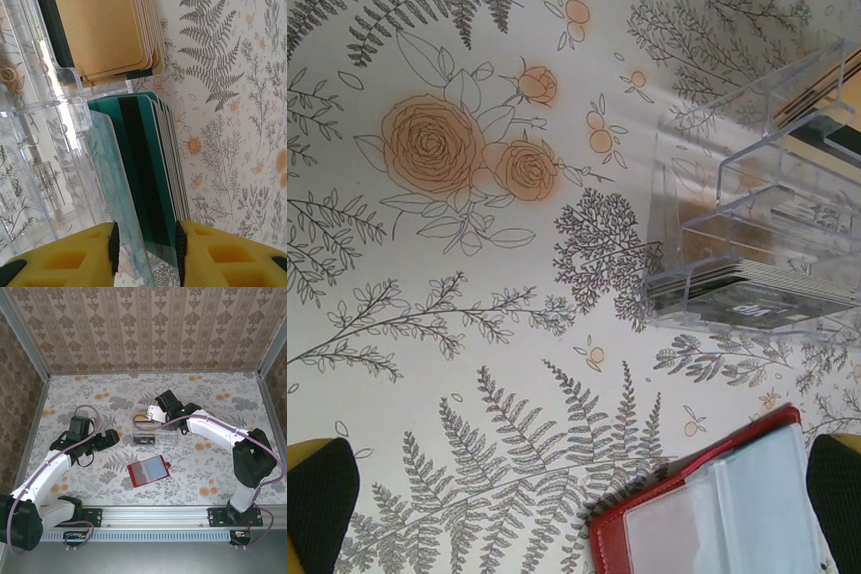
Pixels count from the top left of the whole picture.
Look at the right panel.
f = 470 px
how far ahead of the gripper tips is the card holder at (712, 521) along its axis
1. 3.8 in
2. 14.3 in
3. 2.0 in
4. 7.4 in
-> 1. 3.8 in
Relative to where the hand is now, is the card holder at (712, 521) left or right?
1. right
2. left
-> 1. right
